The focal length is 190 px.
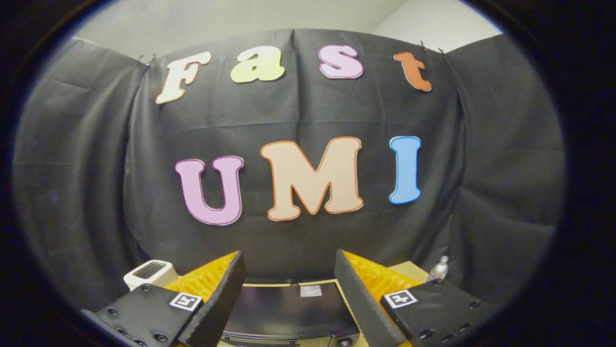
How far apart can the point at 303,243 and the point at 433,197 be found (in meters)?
0.622

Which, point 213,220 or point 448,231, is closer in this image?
point 213,220

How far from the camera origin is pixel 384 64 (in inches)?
28.80

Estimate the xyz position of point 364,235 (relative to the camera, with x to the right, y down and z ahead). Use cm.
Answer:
(23.0, 28.1, 69.6)

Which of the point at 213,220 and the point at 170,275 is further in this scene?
the point at 213,220

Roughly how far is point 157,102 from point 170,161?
369 mm

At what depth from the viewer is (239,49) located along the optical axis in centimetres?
68.1

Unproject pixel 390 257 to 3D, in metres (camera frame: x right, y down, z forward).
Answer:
(0.379, 0.423, 0.715)

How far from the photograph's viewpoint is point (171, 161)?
25.20 inches

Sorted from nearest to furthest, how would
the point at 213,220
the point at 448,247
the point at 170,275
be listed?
the point at 170,275, the point at 213,220, the point at 448,247

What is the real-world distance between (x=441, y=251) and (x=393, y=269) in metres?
0.353

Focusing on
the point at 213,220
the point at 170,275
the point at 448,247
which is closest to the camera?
the point at 170,275

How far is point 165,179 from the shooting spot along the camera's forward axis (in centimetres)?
63.7

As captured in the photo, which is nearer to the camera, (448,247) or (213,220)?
(213,220)

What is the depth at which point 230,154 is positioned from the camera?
651 mm

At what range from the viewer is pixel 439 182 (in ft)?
2.372

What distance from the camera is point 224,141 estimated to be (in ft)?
2.136

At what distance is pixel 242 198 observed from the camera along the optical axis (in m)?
0.655

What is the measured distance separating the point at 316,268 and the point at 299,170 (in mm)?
456

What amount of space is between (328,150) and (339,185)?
15.0 centimetres

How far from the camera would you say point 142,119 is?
0.618 m

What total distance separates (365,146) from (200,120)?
66.4cm

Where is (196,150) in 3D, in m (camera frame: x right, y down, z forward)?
(-0.437, -0.107, 0.646)
